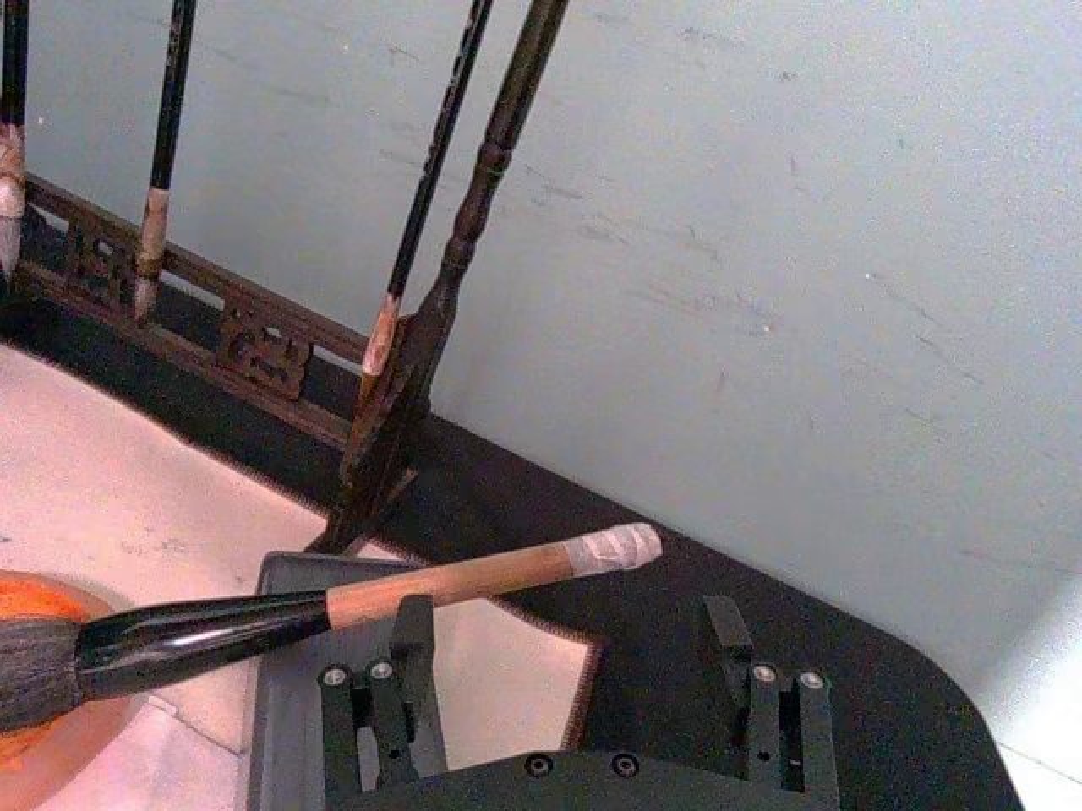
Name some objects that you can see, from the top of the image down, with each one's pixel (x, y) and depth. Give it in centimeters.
dark wooden brush stand: [257, 345]; 31.8 cm
beige felt mat: [98, 495]; 30.6 cm
large calligraphy brush: [49, 666]; 18.9 cm
orange bowl: [36, 762]; 19.7 cm
gray tray: [283, 771]; 19.0 cm

